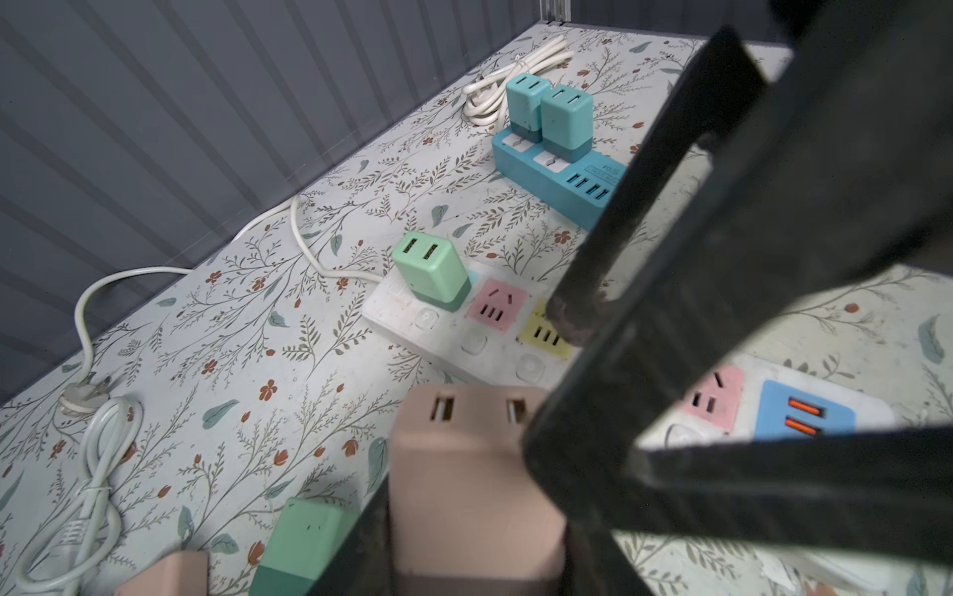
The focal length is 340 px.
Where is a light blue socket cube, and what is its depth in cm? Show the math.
Position in the image: (567, 104)
Edge pixels: (542, 123), (592, 123)
Span in the image = 592 - 542 = 50 px
True span ≈ 4.2 cm
Depth = focal length · true span / span in the image = 340 · 4.2 / 50 = 28.6 cm
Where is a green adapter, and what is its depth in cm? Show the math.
Position in the image: (425, 255)
Edge pixels: (408, 233), (458, 307)
Span in the image = √((458 - 408)² + (307 - 233)²) = 89 px
True span ≈ 5.8 cm
Depth = focal length · true span / span in the image = 340 · 5.8 / 89 = 22.2 cm
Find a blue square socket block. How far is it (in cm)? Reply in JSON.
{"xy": [574, 187], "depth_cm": 28.1}
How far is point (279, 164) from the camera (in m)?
0.46
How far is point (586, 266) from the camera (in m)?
0.10
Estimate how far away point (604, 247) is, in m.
0.09
